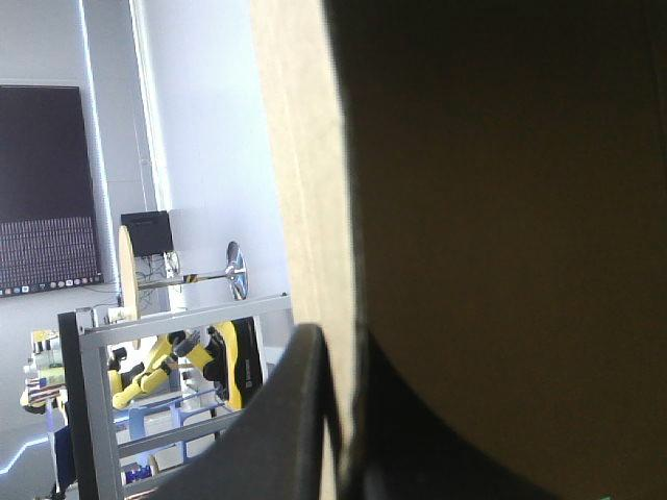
**Need the farther of the point at [33, 21] and the point at [228, 444] from the camera. Answer in JSON.**
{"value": "point at [33, 21]"}

**Estimate depth: the point at [100, 88]. Use feet. A rough figure will do. Answer in JSON.**
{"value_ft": 12}

**Can you see whether the point at [117, 167] or the point at [367, 467] is farther from the camera? Answer in JSON.**
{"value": "point at [117, 167]"}

**For my depth test, please say which of the point at [126, 370] and the point at [112, 480] is the farther object. Answer in JSON.**
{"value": "point at [126, 370]"}

**Please estimate how far the point at [126, 370] lies from the point at [228, 444]. Use feet. A rough figure will do. Answer in JSON.**
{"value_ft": 11}

**Estimate the distance that separates the point at [367, 467] and the point at [100, 88]. Use feet. A rough figure will do. Answer in JSON.**
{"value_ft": 14}

**Work out how far the point at [112, 480] is from the point at [33, 21]. Use feet. A rough figure will do. Answer in JSON.**
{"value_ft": 11}

